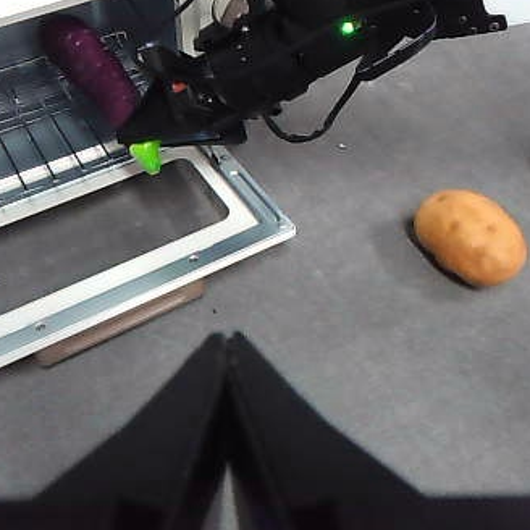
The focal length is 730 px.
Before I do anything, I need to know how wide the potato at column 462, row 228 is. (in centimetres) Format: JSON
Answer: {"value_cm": 6.3}
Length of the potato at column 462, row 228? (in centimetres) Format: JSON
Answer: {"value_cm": 8.8}
